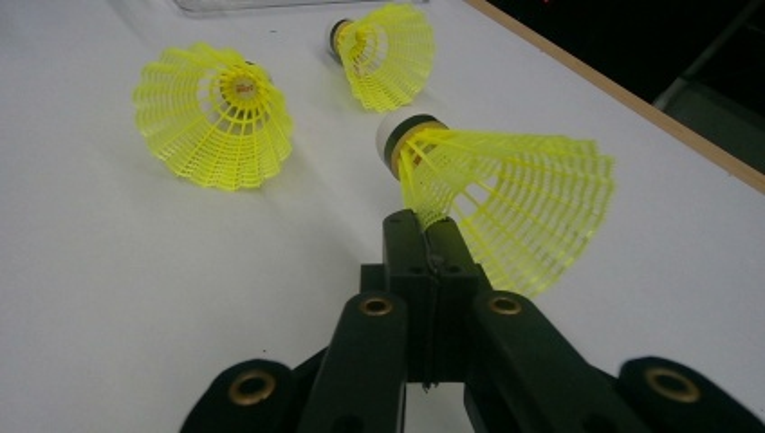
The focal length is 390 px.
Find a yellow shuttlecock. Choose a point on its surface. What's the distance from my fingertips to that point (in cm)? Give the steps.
Where the fingertips would meet: pixel (413, 239), depth ≈ 11.2 cm
Yellow shuttlecock: pixel (213, 121), depth ≈ 20.3 cm
Forward = object depth - fingertip depth = 20.3 - 11.2 = 9.1 cm
Right of the fingertips ≈ -9.6 cm
Down from the fingertips ≈ -5.6 cm
Straight-line distance = √(forward² + right² + down²) = √(9.1² + (-9.6)² + (-5.6)²) = 14.4 cm
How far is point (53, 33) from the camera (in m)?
0.23
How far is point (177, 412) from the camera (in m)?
0.13
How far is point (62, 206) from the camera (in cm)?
16.1
